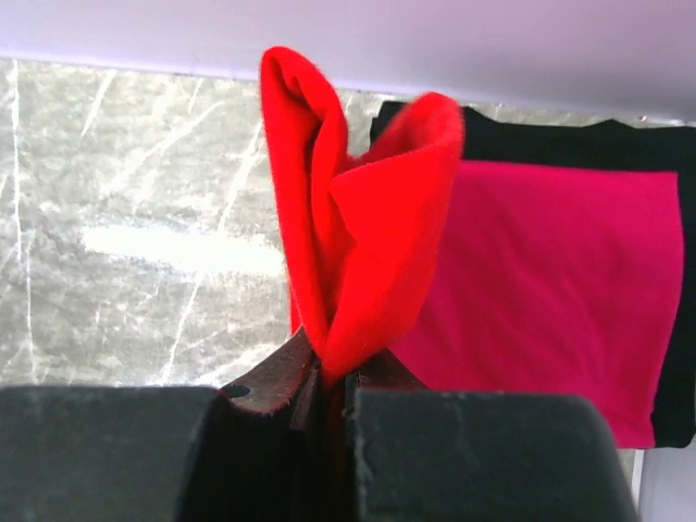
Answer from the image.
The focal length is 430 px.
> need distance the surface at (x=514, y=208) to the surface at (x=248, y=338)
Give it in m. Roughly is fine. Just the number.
0.24
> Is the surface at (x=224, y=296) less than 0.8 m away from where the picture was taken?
Yes.
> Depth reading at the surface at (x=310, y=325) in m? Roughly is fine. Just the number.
0.10
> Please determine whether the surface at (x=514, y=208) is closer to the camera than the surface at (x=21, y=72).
Yes.
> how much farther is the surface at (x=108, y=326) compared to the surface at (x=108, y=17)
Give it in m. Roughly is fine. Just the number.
0.07
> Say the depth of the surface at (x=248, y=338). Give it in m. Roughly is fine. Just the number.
0.36
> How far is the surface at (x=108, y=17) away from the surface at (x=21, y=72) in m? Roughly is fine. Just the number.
0.14
